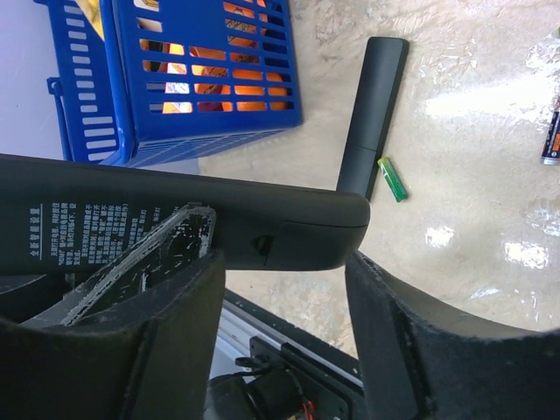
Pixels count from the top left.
Input: Hit the blue basket seen at <144, 133> from its left side, as seen in the image: would it move toward the picture's middle?
Output: Yes
Input: With sorted(objs, key=lambda o: o.x), would the blue basket seen at <144, 133> appear before or after a detection at the image's centre column?
Output: Before
